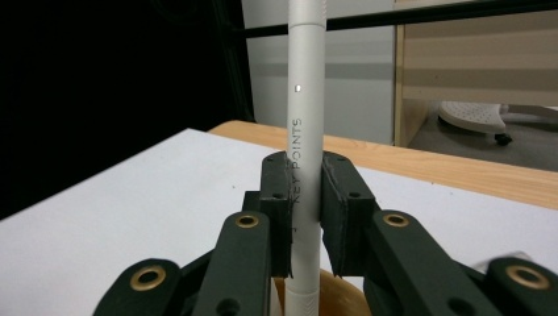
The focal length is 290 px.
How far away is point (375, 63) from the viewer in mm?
1295

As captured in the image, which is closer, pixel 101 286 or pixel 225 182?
pixel 101 286

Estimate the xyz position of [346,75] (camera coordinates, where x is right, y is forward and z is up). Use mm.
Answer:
(334, 1399, 401)

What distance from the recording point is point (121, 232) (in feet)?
0.949

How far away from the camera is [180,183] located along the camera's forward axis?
357 millimetres

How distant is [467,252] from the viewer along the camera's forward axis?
0.205 m

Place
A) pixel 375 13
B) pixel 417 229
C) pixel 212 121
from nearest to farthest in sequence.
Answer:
pixel 417 229 → pixel 375 13 → pixel 212 121

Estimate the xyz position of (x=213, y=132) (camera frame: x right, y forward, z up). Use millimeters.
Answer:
(-123, 547, 48)

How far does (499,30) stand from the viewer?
101.2 centimetres

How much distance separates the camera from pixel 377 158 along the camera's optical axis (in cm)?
37.6

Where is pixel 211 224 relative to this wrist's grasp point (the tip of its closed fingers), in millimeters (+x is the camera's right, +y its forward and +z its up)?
(-74, 167, -59)

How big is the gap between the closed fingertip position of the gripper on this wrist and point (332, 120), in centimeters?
148.8

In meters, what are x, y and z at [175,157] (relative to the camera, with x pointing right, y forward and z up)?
(-0.153, 0.426, 0.001)

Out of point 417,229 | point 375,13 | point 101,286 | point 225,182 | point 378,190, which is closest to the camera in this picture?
point 417,229

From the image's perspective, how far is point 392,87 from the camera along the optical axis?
130.0 centimetres

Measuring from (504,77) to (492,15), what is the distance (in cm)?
42.7

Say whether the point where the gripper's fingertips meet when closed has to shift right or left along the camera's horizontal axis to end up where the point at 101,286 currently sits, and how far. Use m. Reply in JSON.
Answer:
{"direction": "left", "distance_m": 0.153}

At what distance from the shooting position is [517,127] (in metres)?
1.524

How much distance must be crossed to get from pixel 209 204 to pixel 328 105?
131.3cm

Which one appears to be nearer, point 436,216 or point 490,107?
point 436,216

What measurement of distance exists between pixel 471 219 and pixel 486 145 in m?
1.493

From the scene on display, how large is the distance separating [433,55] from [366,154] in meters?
1.024

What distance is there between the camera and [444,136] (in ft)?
5.163

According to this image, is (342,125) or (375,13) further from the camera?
(342,125)

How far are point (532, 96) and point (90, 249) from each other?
1.383m

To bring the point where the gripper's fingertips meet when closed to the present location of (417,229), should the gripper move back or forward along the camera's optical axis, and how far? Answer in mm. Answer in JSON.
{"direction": "back", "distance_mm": 46}

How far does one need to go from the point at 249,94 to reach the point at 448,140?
118.1 cm
